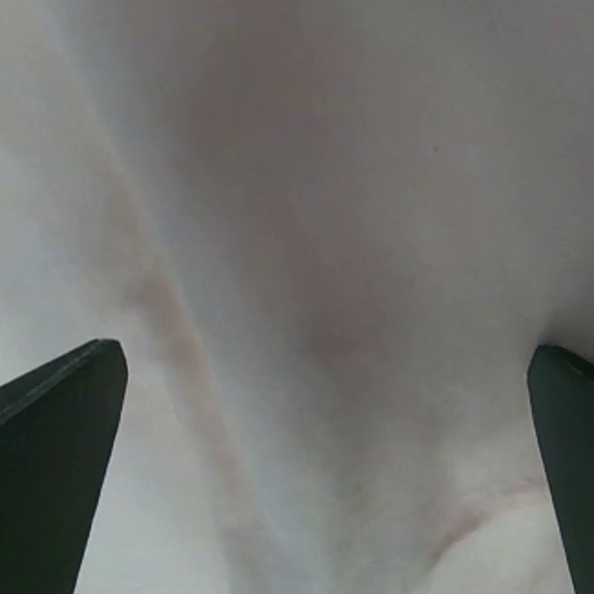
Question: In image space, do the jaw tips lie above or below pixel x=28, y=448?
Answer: above

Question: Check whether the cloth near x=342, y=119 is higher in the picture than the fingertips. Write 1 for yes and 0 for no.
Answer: 1

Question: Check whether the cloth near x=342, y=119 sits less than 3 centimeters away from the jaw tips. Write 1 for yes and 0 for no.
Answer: 0

